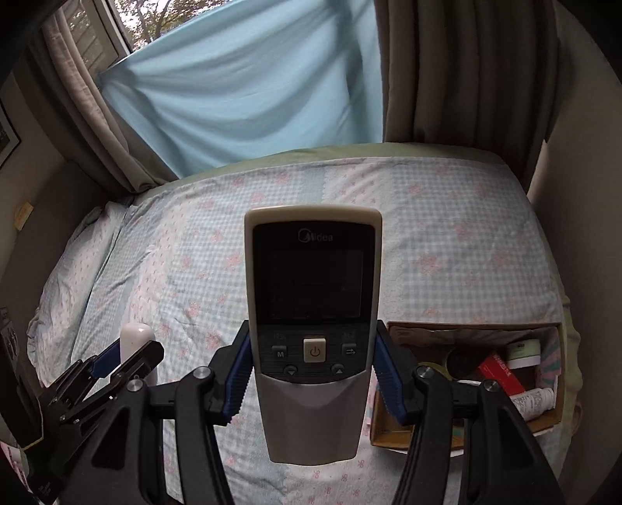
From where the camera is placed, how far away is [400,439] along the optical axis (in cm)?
24.1

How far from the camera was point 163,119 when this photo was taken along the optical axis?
81.1cm

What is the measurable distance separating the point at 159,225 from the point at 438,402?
0.914 m

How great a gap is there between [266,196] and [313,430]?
0.619 meters

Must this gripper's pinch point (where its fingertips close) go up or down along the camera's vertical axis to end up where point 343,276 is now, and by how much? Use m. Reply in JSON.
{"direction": "up", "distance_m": 0.032}

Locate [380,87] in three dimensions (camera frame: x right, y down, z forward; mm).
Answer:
(243, -631, 651)

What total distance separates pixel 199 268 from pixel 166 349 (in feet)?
0.742

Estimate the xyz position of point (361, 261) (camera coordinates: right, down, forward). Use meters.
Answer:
(0.020, -0.001, 0.095)

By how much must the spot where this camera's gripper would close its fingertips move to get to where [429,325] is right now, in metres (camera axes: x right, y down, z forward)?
(0.159, 0.045, 0.159)

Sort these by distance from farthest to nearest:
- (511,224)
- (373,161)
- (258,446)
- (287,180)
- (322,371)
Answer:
(287,180) → (373,161) → (511,224) → (258,446) → (322,371)

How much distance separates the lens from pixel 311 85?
0.696 meters

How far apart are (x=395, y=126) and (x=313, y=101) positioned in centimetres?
33.9

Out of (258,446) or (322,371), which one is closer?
(322,371)

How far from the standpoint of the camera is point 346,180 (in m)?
0.593

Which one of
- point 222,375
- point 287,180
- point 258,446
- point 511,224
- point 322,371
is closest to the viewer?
point 222,375

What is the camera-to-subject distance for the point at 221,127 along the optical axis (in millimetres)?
876

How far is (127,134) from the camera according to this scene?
75.5 centimetres

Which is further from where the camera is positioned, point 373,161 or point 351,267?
point 373,161

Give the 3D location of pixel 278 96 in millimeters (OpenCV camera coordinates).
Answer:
(-125, -644, 747)

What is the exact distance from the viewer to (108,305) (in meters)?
0.613

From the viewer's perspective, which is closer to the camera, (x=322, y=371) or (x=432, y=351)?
(x=322, y=371)

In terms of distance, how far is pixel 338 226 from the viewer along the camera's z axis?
92 millimetres

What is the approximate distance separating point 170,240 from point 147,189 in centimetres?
54.7

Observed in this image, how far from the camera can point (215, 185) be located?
728 mm

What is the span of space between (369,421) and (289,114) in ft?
3.290

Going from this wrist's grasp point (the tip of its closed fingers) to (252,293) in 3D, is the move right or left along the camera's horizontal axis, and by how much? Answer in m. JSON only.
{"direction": "left", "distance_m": 0.026}

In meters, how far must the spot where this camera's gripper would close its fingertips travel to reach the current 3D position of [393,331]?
0.229
